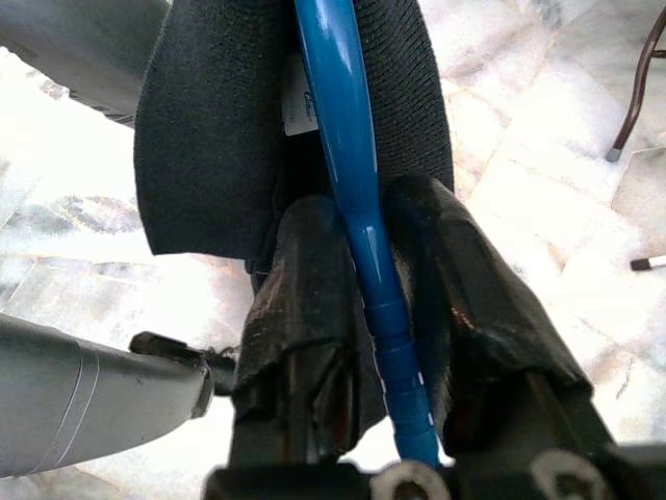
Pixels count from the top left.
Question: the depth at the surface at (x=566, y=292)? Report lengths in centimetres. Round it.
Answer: 77 cm

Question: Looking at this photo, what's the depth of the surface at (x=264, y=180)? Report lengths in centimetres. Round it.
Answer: 11 cm

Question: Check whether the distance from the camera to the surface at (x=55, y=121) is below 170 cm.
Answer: yes

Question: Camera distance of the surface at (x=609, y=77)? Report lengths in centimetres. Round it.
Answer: 90 cm

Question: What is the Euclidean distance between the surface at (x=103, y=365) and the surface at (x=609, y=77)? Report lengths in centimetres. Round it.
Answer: 107 cm

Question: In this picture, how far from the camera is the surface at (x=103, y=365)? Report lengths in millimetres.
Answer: 285 mm

